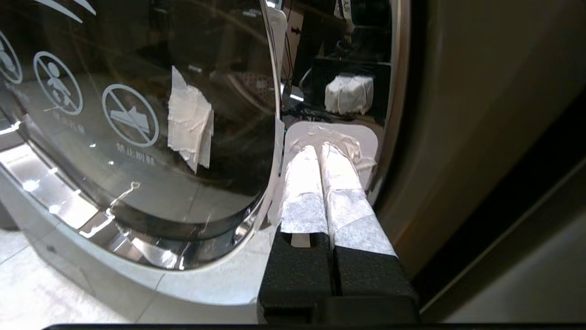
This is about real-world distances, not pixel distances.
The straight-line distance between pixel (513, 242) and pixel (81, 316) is 762mm.
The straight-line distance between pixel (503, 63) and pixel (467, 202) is 104mm.
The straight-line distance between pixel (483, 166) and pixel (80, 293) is 789mm.
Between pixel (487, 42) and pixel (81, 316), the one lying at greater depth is pixel (81, 316).
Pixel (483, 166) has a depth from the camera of 191mm.
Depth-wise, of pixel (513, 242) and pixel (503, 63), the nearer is pixel (503, 63).
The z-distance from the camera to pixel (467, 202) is 213mm.
